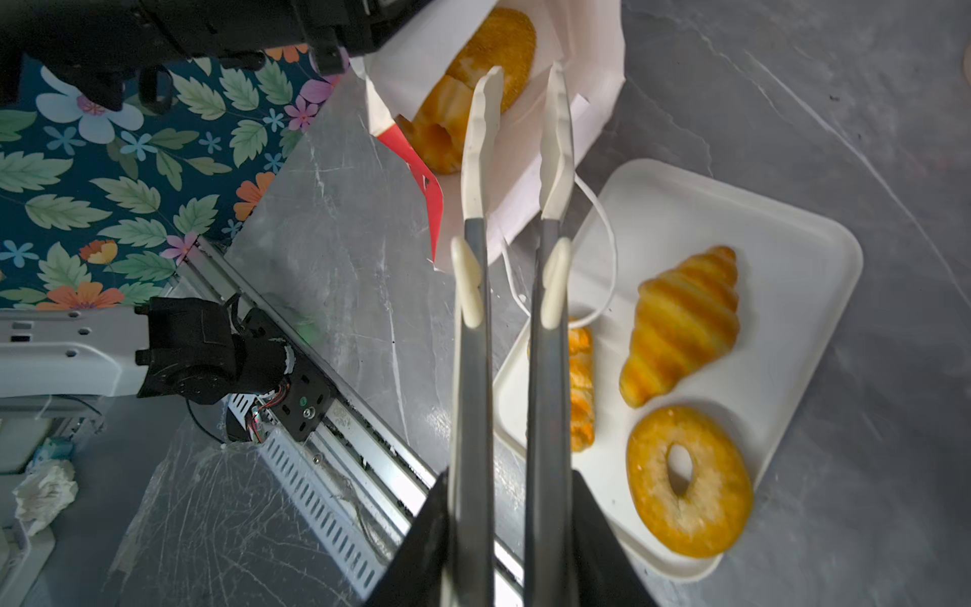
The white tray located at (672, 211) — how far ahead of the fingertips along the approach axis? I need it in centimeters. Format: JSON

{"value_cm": 27.6}

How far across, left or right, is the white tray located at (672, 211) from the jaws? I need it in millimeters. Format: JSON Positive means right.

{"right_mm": 169}

